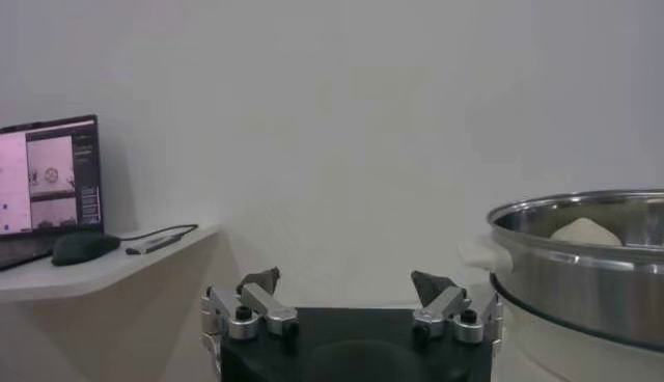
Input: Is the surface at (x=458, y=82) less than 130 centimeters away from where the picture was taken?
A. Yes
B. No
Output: A
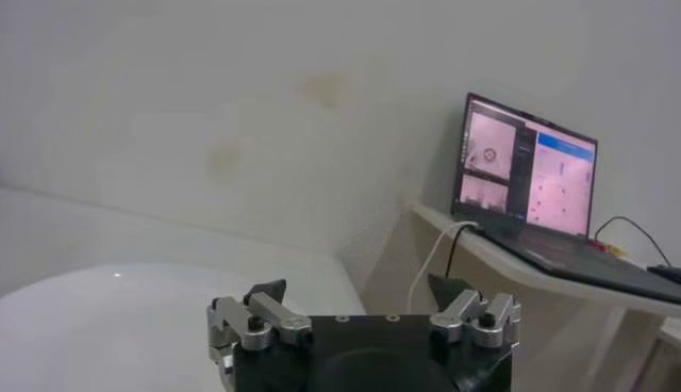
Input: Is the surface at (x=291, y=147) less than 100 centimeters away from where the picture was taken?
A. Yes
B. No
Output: A
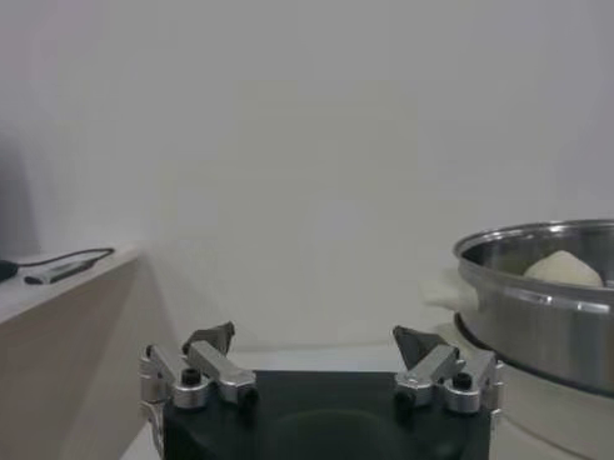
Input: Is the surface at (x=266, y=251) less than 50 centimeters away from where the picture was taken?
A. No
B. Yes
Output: A
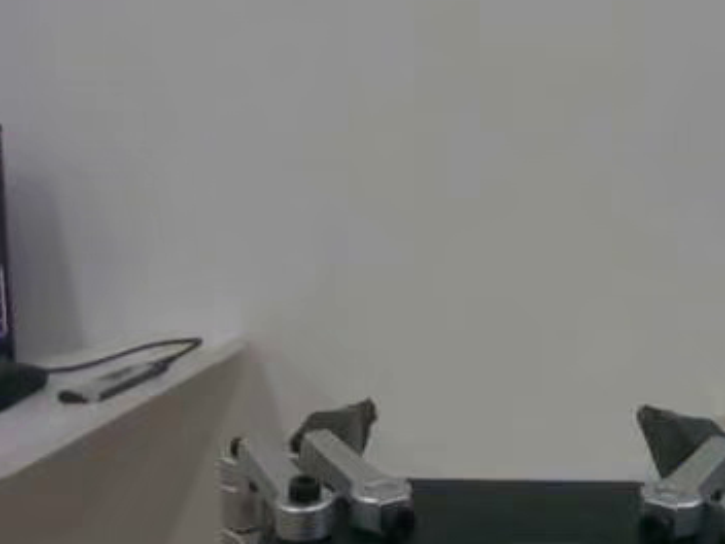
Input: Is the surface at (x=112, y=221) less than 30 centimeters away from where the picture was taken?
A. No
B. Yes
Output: A
